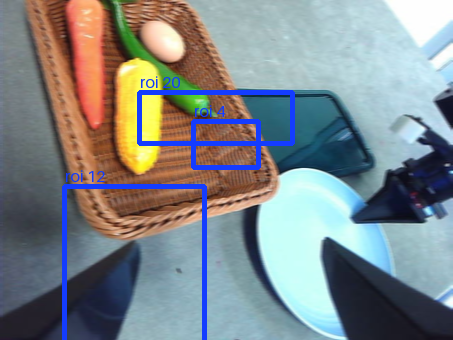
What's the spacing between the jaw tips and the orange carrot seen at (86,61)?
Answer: approximately 284 millimeters
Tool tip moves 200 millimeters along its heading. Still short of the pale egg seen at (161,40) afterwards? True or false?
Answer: true
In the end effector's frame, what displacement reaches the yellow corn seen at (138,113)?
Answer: 90 millimeters to the left, 14 millimeters up, 201 millimeters forward
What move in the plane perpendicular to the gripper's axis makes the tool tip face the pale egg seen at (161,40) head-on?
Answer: 87 millimeters to the left, 81 millimeters up
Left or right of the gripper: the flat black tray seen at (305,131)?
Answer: right
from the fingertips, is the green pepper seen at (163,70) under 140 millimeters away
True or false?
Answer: false
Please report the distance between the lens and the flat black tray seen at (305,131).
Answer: approximately 507 millimeters
